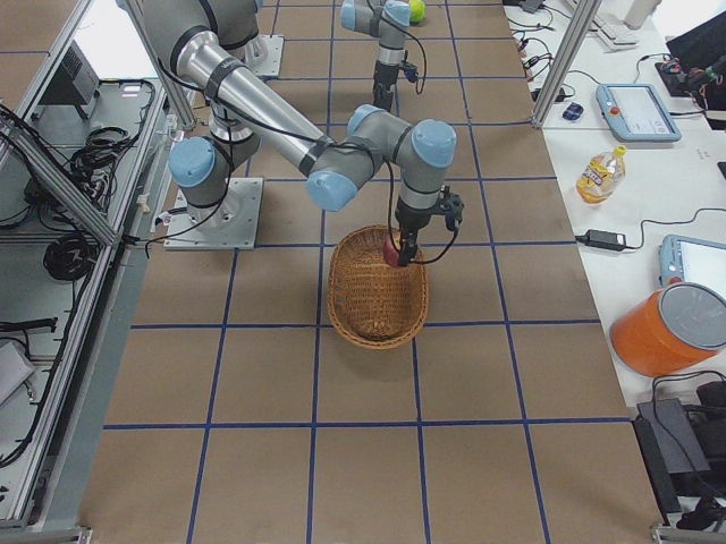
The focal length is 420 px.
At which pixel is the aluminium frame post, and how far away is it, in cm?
(575, 33), 113.4 cm
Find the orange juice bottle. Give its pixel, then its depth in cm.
(604, 172), 125.0 cm
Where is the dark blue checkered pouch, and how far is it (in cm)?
(572, 112), 151.8 cm
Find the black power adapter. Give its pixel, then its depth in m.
(597, 238), 1.258 m
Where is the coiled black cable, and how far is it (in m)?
(69, 256), 2.007 m
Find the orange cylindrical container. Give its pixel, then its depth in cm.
(682, 324), 91.6 cm
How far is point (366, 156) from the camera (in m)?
0.71
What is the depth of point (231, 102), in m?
0.67
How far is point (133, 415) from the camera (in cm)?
95.3
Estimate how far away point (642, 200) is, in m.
1.35
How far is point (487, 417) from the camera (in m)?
0.95
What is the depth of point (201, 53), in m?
0.67
